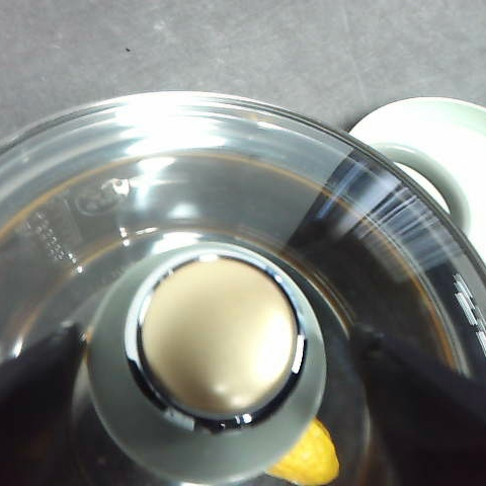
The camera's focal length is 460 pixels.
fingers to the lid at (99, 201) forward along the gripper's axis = 4 in
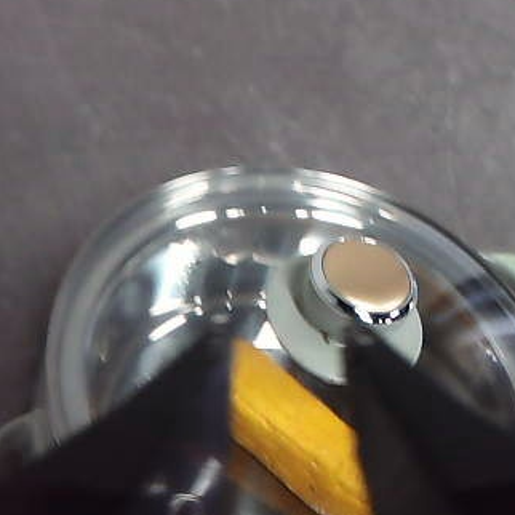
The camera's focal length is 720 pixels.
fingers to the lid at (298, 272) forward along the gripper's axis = 7 in
